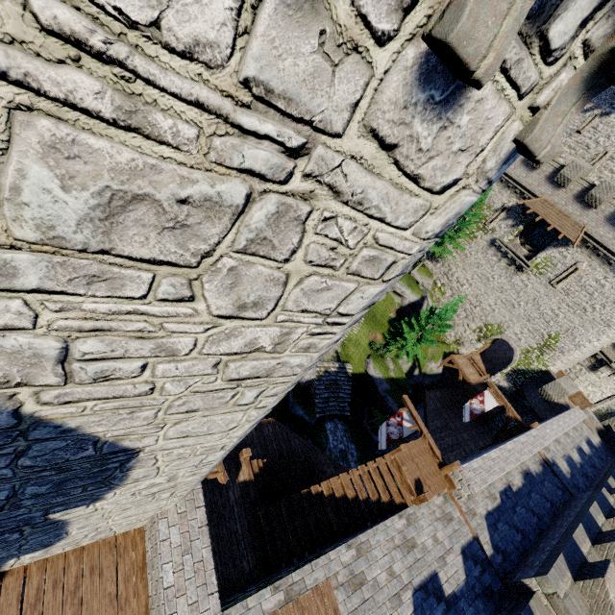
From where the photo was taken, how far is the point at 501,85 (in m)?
1.53

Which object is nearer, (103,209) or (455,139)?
(103,209)

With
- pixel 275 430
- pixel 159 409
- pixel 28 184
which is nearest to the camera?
pixel 28 184

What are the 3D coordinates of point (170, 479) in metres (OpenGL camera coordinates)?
(-2.14, -2.69, -4.80)

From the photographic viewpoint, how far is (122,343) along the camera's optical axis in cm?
199

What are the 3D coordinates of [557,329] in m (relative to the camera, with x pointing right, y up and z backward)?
(21.37, -1.85, -26.25)

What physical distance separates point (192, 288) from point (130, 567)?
299 inches

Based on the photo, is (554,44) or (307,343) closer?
(554,44)

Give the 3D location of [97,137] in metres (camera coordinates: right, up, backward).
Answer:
(-0.75, 0.61, -1.10)

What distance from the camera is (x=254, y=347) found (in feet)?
8.61

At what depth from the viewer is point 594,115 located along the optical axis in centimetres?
2955

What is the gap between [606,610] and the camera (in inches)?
380

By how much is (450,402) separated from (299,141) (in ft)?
100

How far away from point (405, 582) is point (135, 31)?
1255cm

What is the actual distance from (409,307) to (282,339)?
100.0 feet

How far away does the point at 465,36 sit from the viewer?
3.72 feet

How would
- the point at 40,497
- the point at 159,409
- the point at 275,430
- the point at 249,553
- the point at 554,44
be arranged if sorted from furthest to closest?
1. the point at 275,430
2. the point at 249,553
3. the point at 40,497
4. the point at 159,409
5. the point at 554,44

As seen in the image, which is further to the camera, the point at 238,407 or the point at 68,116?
the point at 238,407

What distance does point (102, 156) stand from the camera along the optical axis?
115cm

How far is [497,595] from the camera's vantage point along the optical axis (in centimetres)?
1042

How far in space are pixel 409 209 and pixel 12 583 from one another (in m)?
8.69

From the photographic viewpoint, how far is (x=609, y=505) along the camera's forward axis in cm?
1509

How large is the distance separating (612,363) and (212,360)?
36196mm
